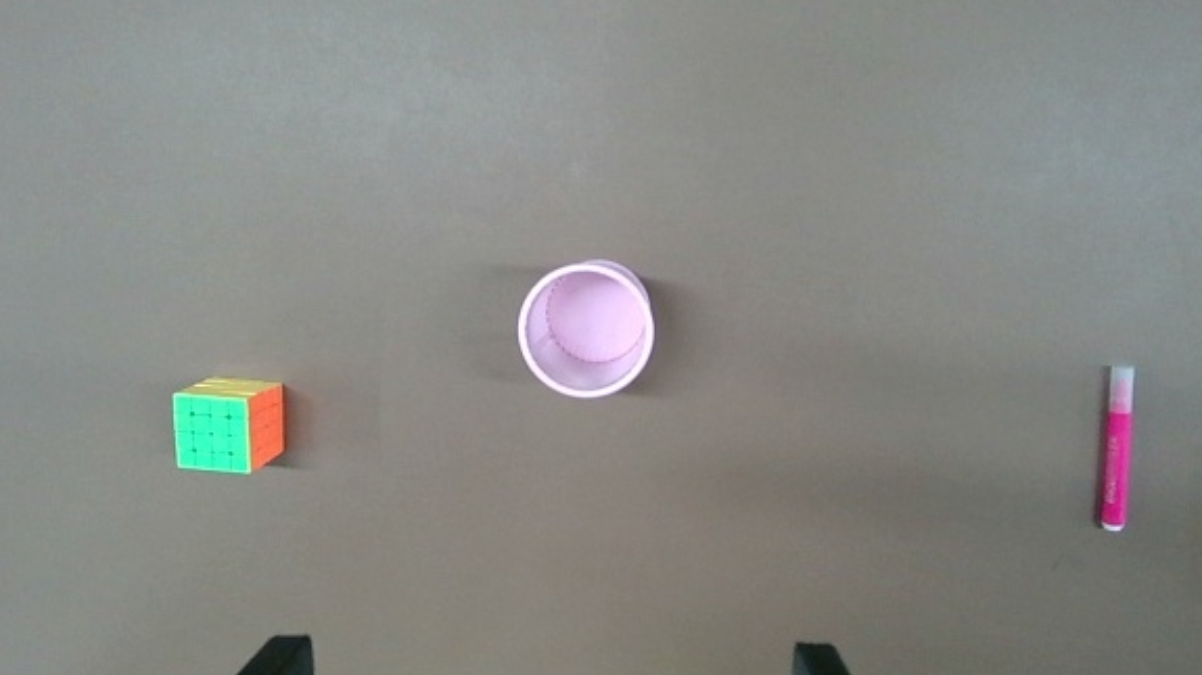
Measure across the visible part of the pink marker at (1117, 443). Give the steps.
Real size ≈ 12.9 cm
Edge pixels: (1112, 530), (1123, 367)
Size in the image = √((1123 - 1112)² + (530 - 367)²) = 163 px
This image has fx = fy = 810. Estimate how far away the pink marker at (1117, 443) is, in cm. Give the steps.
Distance from the camera = focal length × real size / size in the image = 810 × 12.9 / 163 = 64.1 cm
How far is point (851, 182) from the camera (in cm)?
59.9
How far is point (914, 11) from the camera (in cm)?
57.1
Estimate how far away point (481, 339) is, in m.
0.643
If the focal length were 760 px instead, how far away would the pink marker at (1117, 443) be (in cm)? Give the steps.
Distance from the camera = focal length × real size / size in the image = 760 × 12.9 / 163 = 60.1 cm
